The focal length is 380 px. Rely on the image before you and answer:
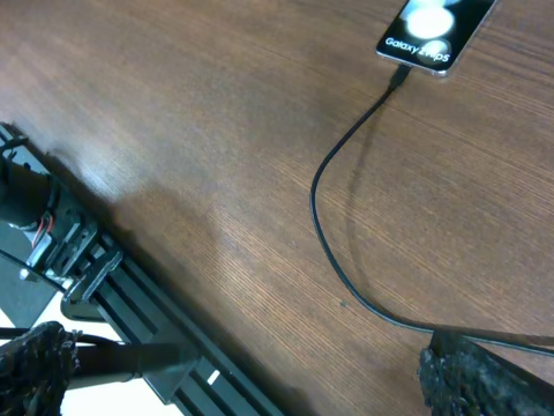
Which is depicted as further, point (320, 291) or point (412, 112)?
point (412, 112)

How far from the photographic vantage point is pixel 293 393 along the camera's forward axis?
29.5 cm

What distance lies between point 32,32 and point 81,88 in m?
0.194

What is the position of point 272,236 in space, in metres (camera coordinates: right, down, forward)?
(-0.004, 0.025, 0.339)

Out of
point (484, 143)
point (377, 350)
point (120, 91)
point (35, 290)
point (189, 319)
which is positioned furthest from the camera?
point (120, 91)

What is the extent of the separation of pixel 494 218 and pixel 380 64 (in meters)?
0.172

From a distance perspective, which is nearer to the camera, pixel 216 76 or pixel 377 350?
pixel 377 350

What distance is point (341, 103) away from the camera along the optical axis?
1.177 feet

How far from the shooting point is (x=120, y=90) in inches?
18.22

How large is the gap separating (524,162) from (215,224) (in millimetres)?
261

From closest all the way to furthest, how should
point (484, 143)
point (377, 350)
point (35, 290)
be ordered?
1. point (377, 350)
2. point (484, 143)
3. point (35, 290)

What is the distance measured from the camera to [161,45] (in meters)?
0.464

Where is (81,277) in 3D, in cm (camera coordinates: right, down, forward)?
(-19.0, 6.8, 35.0)

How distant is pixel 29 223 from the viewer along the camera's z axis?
14.83 inches

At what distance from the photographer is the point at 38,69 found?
1.757ft

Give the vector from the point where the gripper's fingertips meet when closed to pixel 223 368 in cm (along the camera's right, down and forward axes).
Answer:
(-3.8, 9.9, 21.5)

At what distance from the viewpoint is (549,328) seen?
0.259 meters

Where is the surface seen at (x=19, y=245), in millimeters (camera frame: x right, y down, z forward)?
(-314, 46, 432)

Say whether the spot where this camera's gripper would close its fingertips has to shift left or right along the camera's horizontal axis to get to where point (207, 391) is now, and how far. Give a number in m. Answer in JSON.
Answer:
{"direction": "left", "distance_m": 0.051}

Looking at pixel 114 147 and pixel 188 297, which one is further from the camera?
pixel 114 147

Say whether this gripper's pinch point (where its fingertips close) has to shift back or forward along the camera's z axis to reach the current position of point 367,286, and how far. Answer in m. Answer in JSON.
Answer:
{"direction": "forward", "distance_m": 0.207}

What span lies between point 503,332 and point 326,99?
239mm

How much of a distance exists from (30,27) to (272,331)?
0.624 meters

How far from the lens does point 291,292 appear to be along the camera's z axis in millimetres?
319

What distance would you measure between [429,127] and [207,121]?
0.725 feet

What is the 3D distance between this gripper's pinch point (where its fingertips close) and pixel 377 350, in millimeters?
220

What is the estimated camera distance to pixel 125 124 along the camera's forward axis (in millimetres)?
442
